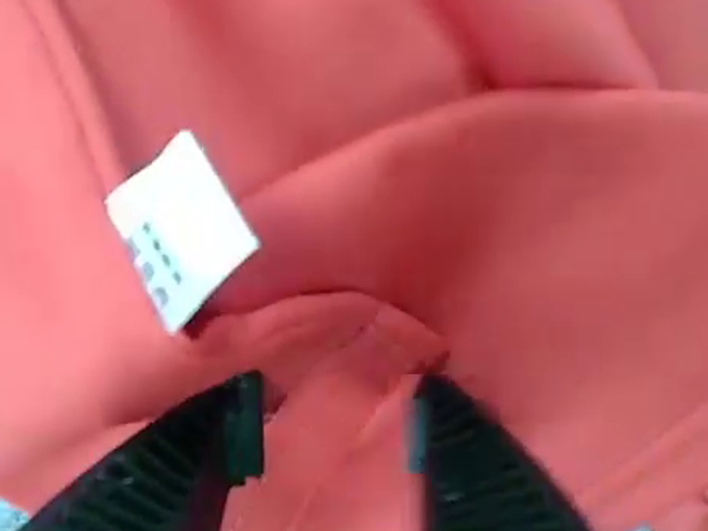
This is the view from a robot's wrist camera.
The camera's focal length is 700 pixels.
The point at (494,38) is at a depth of 109 mm.
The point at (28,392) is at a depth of 125 mm.
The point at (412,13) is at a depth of 108 mm.
